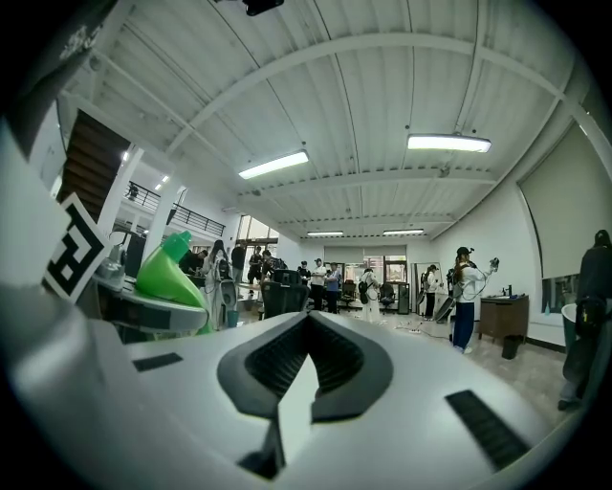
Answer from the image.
So is the spot at pixel column 374, row 158 further from the camera than 0.91 m, would you say? (Y/N) Answer: Y
How far does the camera sit from the spot at pixel column 223, row 175? I need it in metres. Number only. Answer: 2.63
Which object has the greater depth, the spot at pixel column 418, row 199 or the spot at pixel column 370, row 175? Answer: spot at pixel column 418, row 199
Distance of the spot at pixel column 427, row 260 from the lens? I need it in metres. Number only. Answer: 4.17
